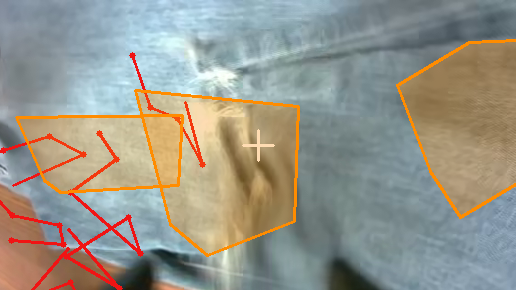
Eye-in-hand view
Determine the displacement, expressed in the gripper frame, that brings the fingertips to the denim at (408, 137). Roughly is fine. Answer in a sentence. You'd move 82 mm right, 23 mm up and 66 mm forward.
